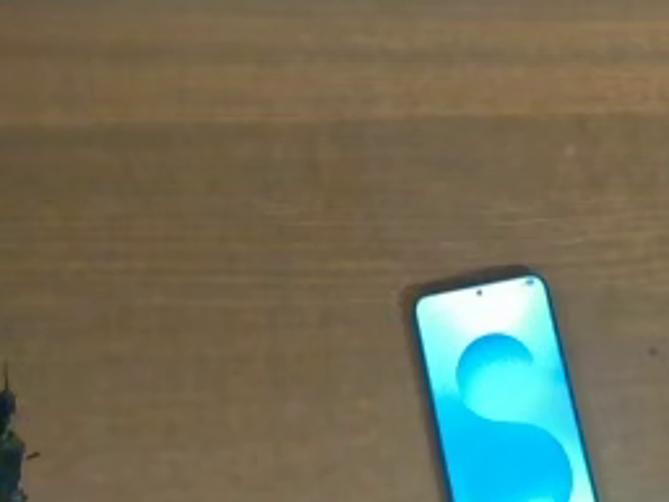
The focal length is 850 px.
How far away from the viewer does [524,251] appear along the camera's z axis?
474 millimetres

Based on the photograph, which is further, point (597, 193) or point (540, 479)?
point (597, 193)

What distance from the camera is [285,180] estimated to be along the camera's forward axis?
481 mm

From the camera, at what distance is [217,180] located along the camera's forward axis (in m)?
0.481

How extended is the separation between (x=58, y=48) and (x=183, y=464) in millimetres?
243

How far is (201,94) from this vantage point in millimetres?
490

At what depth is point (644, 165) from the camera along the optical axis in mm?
482

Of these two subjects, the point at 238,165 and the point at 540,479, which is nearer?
the point at 540,479

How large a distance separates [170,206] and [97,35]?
11.2cm

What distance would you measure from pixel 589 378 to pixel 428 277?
105 millimetres

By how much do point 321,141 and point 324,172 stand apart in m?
0.019

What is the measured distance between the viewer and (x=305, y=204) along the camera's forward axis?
0.479 m

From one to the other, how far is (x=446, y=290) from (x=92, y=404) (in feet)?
0.639

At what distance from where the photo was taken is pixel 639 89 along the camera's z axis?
0.490 metres

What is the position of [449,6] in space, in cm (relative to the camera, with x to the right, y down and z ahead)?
(7.0, -14.9, 50.0)

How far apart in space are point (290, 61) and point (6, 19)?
164 mm

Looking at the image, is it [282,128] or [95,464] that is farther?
[282,128]

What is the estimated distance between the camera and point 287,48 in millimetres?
495

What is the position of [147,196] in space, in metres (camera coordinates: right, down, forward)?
(-0.102, -0.031, 0.480)

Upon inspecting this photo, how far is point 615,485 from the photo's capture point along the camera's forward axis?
0.452 metres

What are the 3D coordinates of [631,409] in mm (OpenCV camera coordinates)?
(163, 87, 458)
